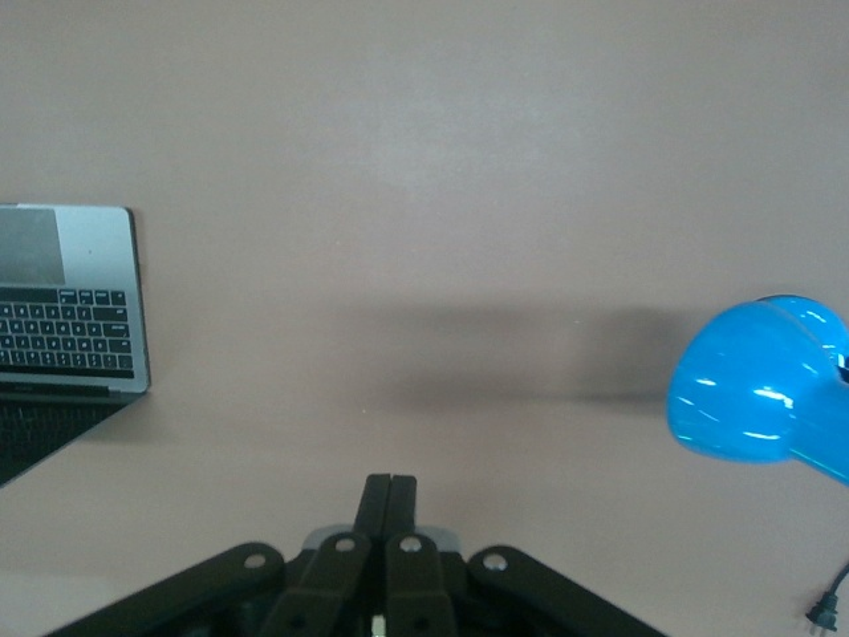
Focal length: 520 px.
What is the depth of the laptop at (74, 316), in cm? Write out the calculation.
True size ≈ 24.6 cm
Edge pixels: (74, 206), (74, 437)
Size in the image = 437 − 206 = 231 px
Distance = focal length × true size ÷ size in the image = 520 × 24.6 ÷ 231 = 55.4 cm
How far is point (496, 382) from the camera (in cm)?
57.0
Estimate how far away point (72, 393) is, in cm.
60.0
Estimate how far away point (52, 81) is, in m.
0.53
